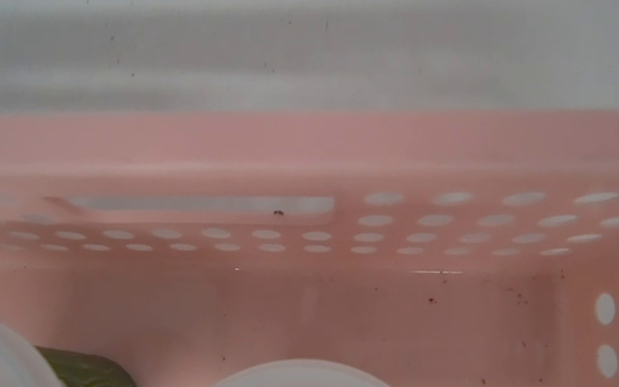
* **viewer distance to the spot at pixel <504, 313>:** 0.160 m.
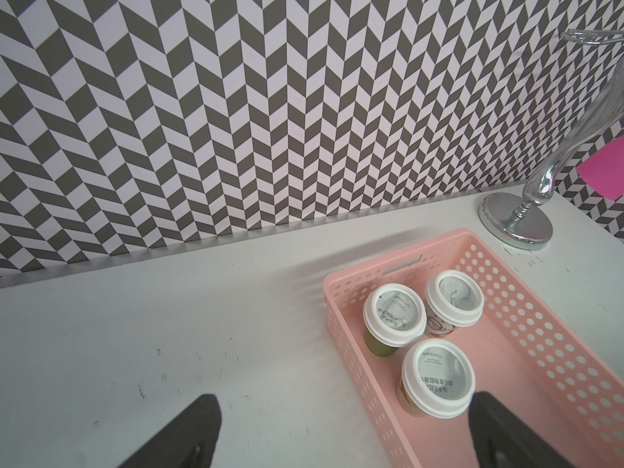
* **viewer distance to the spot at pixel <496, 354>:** 0.347 m.
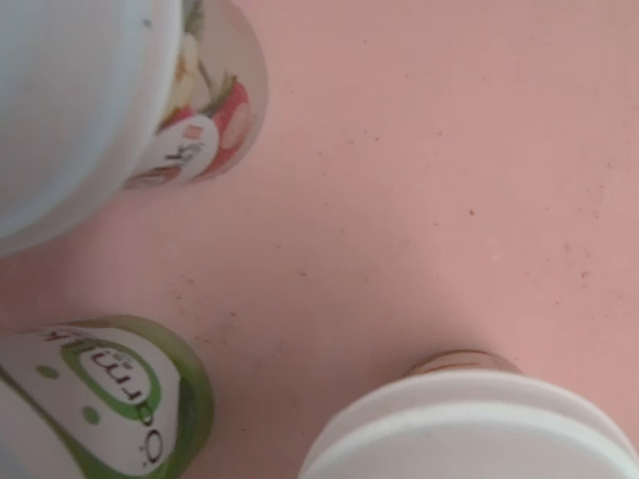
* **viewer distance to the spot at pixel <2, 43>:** 0.075 m.
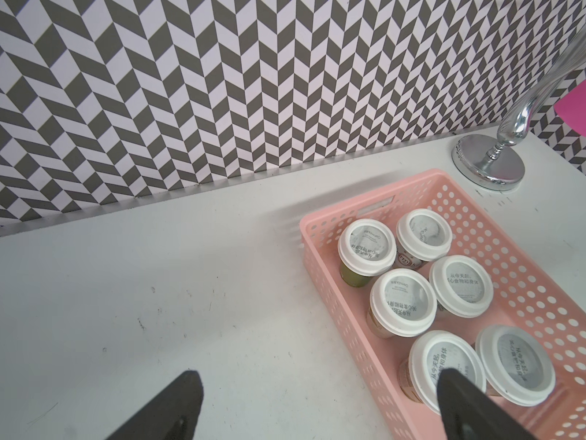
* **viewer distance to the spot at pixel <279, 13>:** 0.322 m.
